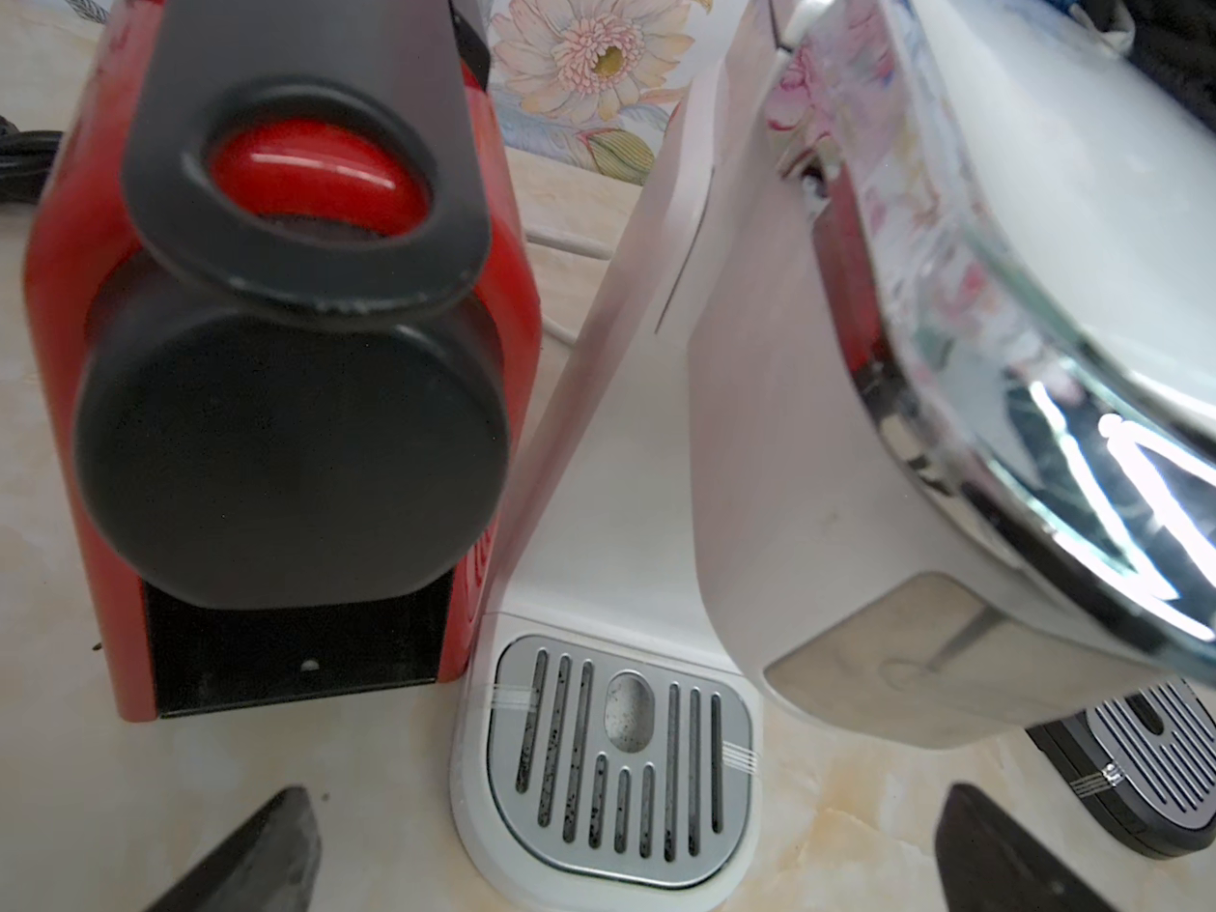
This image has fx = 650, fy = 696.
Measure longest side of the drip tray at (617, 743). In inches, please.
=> 3.9
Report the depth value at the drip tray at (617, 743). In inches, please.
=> 9.4
